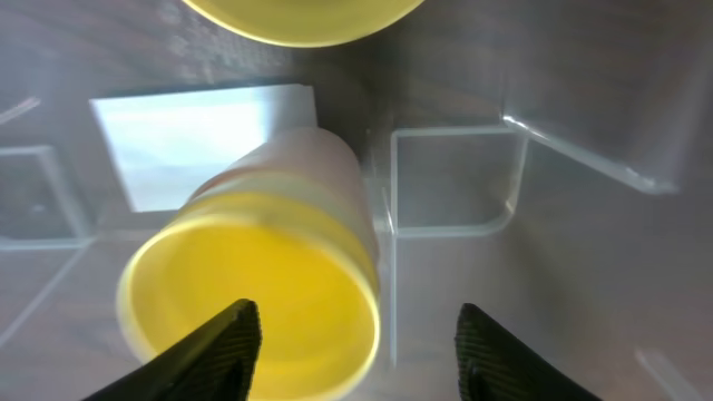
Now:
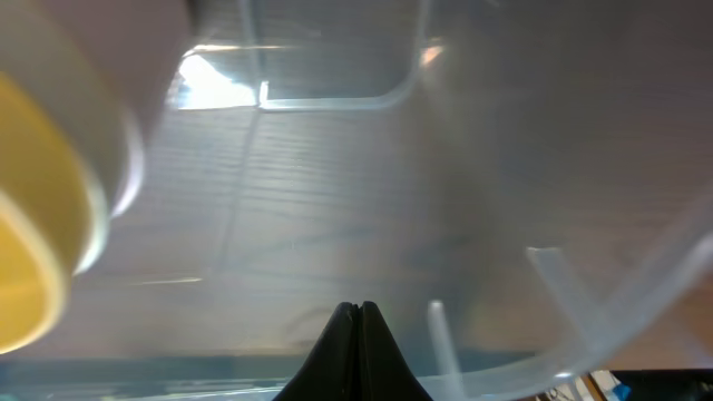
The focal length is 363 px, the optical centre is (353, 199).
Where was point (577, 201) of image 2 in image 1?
[622, 350]
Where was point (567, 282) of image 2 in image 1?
out of view
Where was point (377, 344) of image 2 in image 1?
on the gripper
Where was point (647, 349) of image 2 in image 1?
out of view
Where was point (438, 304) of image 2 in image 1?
out of view
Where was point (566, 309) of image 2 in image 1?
out of view
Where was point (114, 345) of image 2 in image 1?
out of view
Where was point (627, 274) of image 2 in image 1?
out of view
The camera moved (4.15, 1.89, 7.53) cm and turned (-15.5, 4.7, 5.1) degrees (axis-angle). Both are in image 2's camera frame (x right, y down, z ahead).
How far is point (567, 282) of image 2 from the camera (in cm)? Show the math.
Match in image 1: out of view, so can't triangulate
Estimated depth ≈ 32.4 cm
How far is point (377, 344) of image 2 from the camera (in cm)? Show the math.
Match in image 1: it moves with the camera, so can't triangulate
Estimated depth ≈ 7.3 cm
